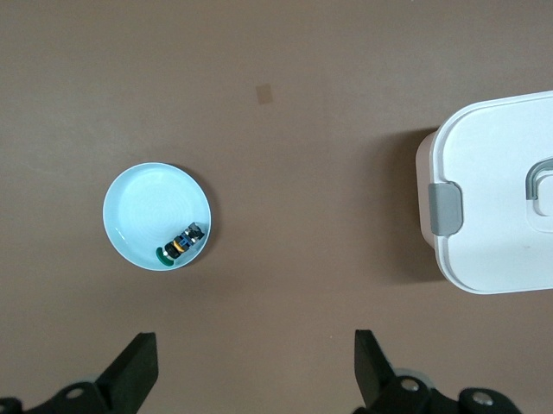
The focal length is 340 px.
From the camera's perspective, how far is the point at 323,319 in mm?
589

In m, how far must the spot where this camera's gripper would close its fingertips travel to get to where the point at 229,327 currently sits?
0.467

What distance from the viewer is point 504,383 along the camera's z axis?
591 millimetres

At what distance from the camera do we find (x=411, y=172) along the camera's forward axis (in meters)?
0.543

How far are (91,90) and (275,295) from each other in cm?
46.4

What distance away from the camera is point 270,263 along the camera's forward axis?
0.579m

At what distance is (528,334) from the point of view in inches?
22.62

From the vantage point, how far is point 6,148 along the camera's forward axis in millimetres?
571

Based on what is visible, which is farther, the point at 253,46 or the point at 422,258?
the point at 422,258

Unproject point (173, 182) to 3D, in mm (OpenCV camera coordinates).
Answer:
(-178, -48, 562)

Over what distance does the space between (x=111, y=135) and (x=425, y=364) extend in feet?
2.218

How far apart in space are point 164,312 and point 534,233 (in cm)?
57.5

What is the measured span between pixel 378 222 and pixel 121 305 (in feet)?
1.576

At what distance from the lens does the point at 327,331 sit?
1.943 feet

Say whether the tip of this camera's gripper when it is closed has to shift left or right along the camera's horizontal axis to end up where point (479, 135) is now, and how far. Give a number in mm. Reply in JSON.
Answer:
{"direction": "right", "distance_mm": 244}

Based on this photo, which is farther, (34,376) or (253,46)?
(34,376)

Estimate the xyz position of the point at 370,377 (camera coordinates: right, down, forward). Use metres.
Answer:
(0.033, 0.061, 0.122)

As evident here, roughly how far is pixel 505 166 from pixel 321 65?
29.9 centimetres

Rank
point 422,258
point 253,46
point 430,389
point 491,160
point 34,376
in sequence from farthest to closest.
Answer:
point 34,376, point 422,258, point 253,46, point 491,160, point 430,389

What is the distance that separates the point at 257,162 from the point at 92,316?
1.362ft

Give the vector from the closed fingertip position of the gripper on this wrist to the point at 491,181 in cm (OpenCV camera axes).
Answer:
(26.1, -9.7, 22.9)

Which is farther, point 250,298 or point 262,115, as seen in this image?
point 250,298

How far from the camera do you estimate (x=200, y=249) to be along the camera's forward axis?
1.825 ft

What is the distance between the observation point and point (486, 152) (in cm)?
38.9

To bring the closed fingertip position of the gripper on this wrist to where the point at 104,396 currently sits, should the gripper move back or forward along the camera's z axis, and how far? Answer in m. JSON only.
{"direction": "back", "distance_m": 0.056}

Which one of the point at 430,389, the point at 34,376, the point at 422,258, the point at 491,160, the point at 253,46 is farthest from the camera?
the point at 34,376

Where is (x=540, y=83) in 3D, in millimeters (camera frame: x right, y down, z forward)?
(403, -197, 513)
